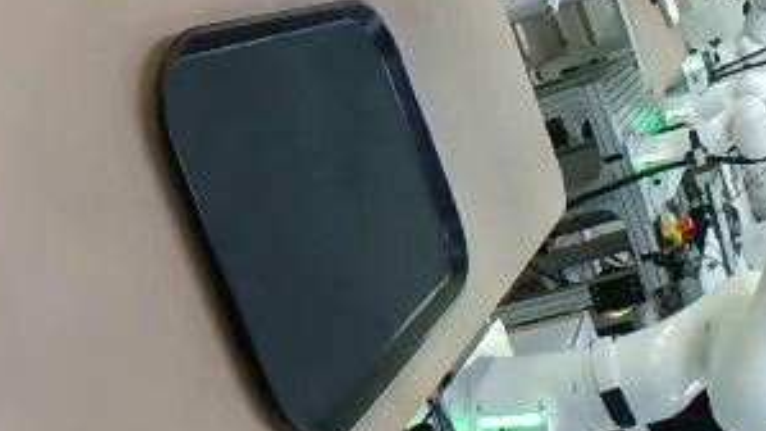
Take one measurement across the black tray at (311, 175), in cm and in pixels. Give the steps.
Physical span ≈ 26.4 cm
Opposite edges: (252, 21), (387, 384)
Span in the image = sqrt((387 - 252)^2 + (384 - 21)^2) = 387 px
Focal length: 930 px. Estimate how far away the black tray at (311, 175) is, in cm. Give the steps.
Depth = focal length * physical span / span in the image = 930 * 26.4 / 387 = 63.4 cm
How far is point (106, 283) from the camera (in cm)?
42.8
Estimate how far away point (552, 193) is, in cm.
116.5
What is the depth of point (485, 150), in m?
0.982
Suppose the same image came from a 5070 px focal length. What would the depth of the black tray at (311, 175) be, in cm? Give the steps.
Depth = focal length * physical span / span in the image = 5070 * 26.4 / 387 = 345.9 cm
